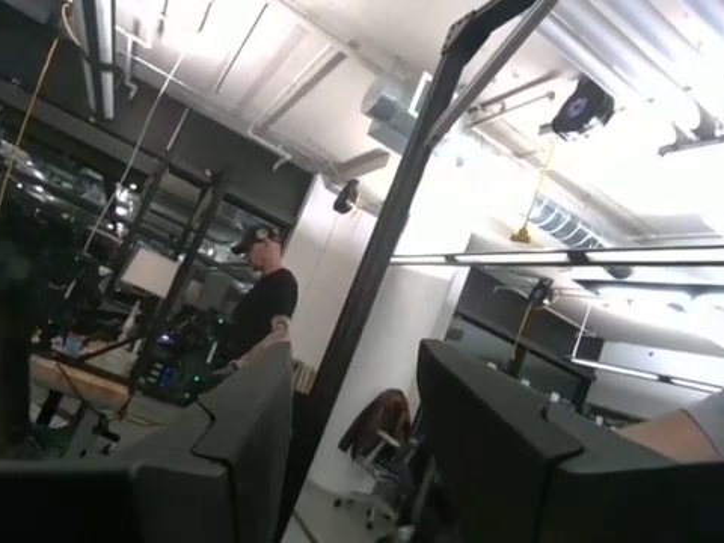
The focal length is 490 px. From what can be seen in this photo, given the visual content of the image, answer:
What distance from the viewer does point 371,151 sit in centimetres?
448.3

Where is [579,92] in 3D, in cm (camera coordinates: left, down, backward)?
(-108.6, -89.7, -255.5)

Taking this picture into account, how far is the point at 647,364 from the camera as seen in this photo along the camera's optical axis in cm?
534.1

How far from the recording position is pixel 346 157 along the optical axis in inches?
190.89

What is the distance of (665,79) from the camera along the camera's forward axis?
6.065 ft

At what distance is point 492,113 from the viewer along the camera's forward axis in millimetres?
3302

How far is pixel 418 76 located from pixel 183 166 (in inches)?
108.77

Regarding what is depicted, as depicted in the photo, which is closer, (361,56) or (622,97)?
(622,97)

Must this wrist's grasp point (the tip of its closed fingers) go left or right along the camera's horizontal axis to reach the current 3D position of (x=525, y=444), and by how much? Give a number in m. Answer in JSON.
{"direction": "right", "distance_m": 0.021}

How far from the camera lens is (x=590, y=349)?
5792 mm

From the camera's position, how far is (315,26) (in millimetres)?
3051

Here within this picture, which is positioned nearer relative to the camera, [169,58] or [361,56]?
[361,56]

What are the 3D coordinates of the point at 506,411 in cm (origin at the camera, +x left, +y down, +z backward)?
(-2.1, 2.0, -7.3)

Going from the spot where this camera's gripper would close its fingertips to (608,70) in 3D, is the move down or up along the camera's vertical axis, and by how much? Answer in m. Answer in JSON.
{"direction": "up", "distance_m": 0.772}

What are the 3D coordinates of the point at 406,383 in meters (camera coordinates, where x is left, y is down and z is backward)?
(-0.423, 1.102, -4.840)

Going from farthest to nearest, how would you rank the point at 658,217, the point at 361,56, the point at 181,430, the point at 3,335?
1. the point at 658,217
2. the point at 361,56
3. the point at 3,335
4. the point at 181,430

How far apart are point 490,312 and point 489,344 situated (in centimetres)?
34.5

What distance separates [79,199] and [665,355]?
19.946ft

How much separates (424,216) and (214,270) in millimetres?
2038

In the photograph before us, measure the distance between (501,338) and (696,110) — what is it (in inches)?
150.63

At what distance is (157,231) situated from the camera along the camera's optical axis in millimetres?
4704

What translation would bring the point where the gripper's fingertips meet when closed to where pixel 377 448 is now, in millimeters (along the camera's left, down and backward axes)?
(-134, 1595, -4349)

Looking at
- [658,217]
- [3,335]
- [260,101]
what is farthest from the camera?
[260,101]

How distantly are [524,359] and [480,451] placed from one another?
580.7 cm

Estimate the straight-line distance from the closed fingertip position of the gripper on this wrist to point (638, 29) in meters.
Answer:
2.015

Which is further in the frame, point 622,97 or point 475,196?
point 475,196

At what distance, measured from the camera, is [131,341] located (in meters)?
2.310
